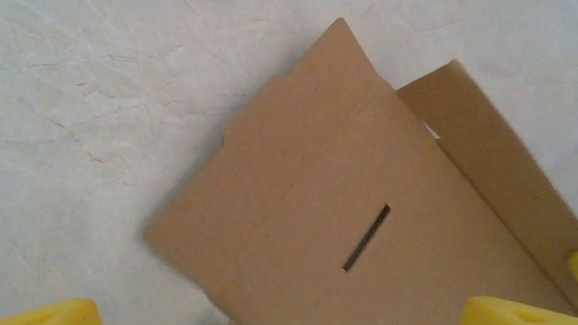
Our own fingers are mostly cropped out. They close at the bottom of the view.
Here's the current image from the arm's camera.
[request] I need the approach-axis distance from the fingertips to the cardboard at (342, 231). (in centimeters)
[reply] About 9.3 centimeters.
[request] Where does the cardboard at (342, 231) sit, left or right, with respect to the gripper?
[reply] Right.
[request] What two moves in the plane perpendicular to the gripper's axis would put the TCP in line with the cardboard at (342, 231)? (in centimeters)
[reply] 3.1 centimeters to the right / 4.1 centimeters down.
